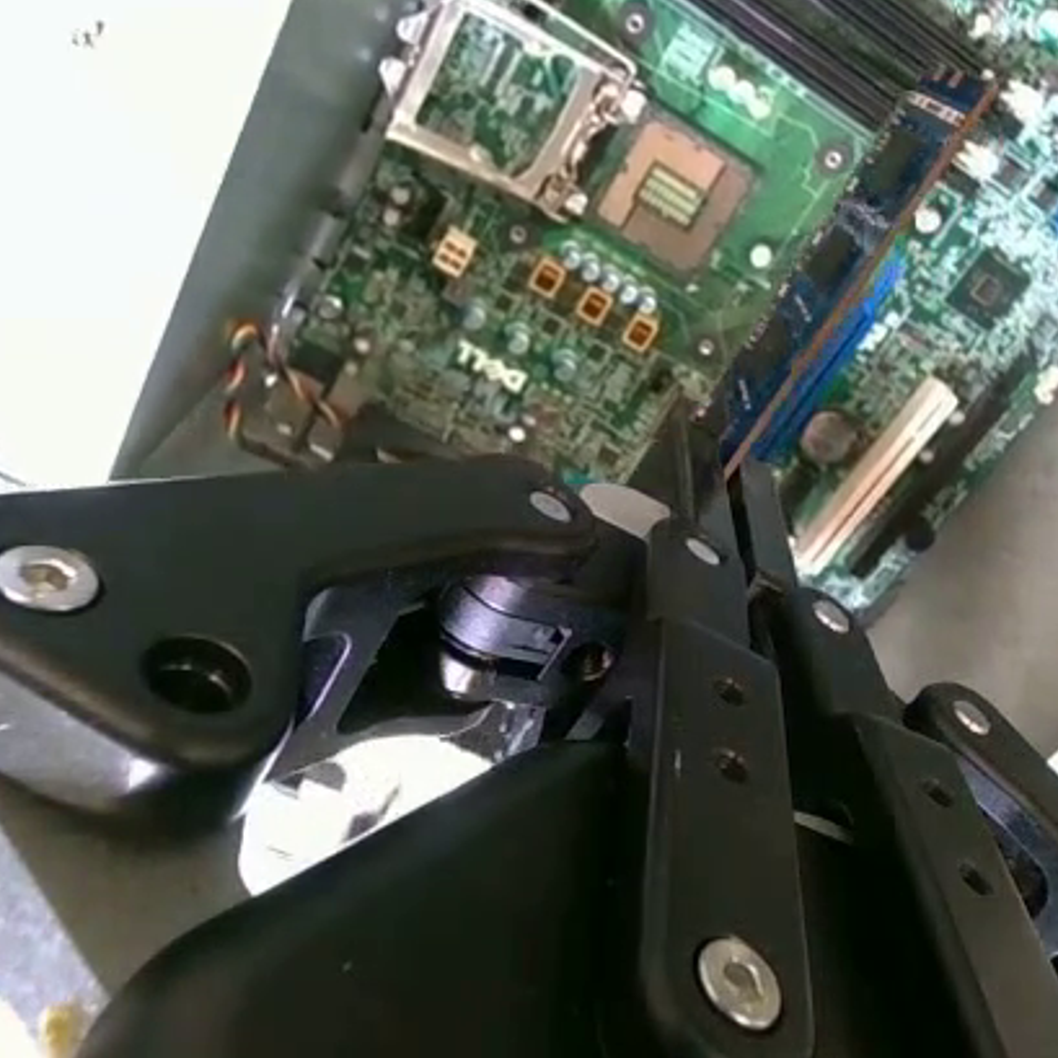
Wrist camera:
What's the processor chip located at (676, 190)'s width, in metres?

Roughly 0.040 m.

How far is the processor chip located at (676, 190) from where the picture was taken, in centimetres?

Maybe 33.3 cm.

